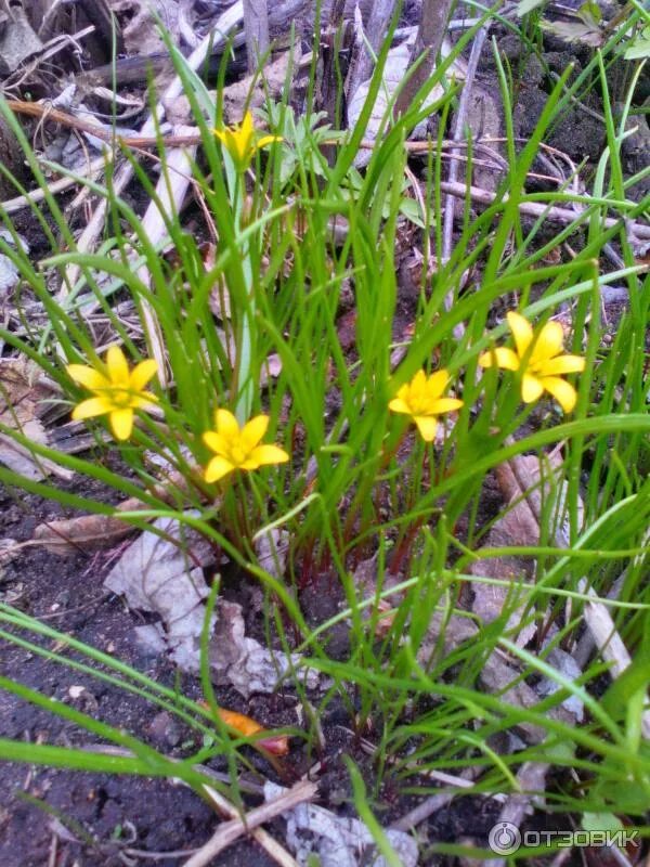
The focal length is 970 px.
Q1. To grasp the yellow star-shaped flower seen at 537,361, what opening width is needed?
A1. 0.9 in.

